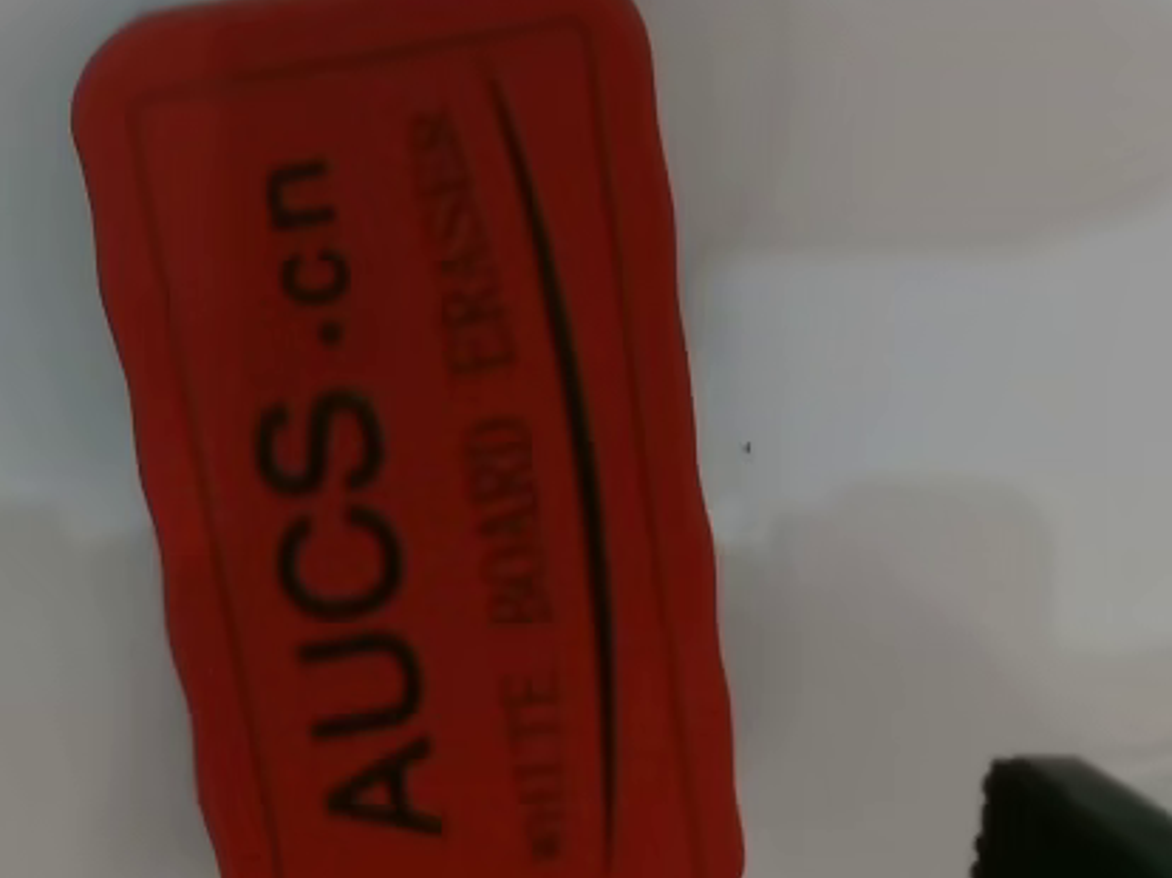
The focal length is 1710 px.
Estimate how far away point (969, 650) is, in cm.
18.9
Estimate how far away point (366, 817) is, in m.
0.164
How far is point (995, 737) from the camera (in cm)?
19.2
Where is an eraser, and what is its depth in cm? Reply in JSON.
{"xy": [380, 196], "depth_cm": 15.2}
